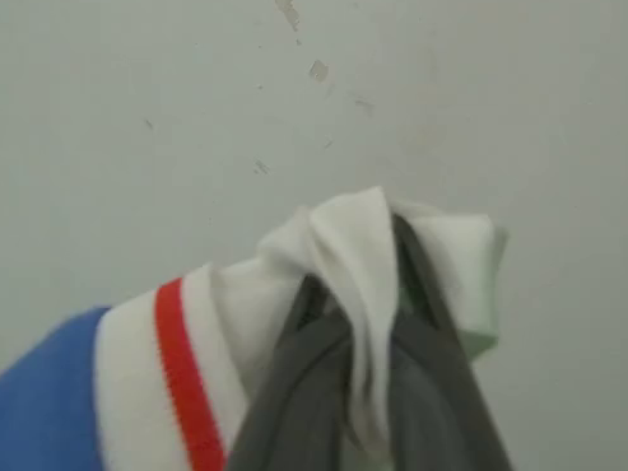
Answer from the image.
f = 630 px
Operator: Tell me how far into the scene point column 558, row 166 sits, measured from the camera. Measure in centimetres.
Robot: About 44.7 cm.
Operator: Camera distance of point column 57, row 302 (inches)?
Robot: About 27.1 in.
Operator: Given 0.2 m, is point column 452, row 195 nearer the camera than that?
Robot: No.
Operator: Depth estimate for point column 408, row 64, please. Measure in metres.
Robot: About 0.482 m.
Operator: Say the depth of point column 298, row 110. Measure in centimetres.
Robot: About 52.7 cm.
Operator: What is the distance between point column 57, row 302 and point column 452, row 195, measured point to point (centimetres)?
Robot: About 43.5 cm.
